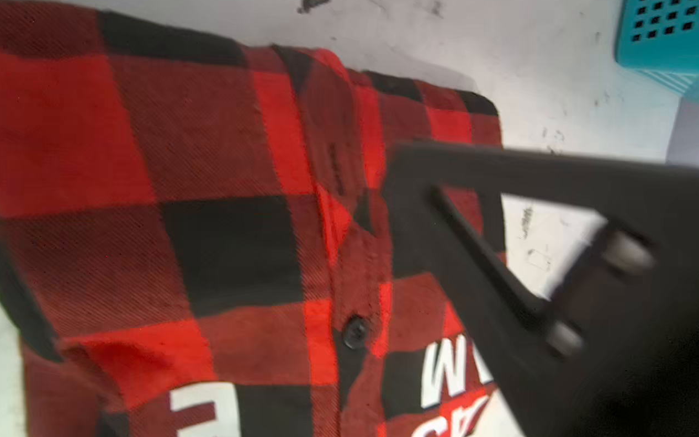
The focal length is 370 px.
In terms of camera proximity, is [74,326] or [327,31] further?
[327,31]

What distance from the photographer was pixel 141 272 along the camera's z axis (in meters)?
0.119

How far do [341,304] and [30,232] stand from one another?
0.099m

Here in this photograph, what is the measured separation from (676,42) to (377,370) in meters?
0.365

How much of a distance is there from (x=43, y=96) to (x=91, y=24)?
0.024 meters

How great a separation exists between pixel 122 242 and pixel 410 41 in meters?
0.181

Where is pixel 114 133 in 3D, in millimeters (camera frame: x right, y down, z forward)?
(-68, -22, 116)

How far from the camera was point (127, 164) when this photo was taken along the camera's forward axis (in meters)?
0.118

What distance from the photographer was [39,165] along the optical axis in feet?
0.356

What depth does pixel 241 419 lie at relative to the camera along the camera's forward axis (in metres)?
0.144

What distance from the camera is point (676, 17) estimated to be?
0.313 meters

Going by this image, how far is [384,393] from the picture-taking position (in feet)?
0.578

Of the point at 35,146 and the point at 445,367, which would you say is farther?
the point at 445,367

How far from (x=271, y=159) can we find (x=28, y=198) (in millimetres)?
69

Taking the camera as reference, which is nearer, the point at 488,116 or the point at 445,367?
the point at 445,367

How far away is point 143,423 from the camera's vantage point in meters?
0.130

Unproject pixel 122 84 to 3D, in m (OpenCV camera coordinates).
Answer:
(-0.065, -0.035, 0.117)

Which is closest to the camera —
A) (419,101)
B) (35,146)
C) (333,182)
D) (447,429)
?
(35,146)

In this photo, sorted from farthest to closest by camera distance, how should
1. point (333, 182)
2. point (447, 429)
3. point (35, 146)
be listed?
point (447, 429), point (333, 182), point (35, 146)

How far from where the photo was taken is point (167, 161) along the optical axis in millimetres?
123

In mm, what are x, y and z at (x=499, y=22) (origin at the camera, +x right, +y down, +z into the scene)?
(105, -125, 265)

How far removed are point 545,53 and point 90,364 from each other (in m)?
0.344

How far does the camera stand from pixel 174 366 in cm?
13.3
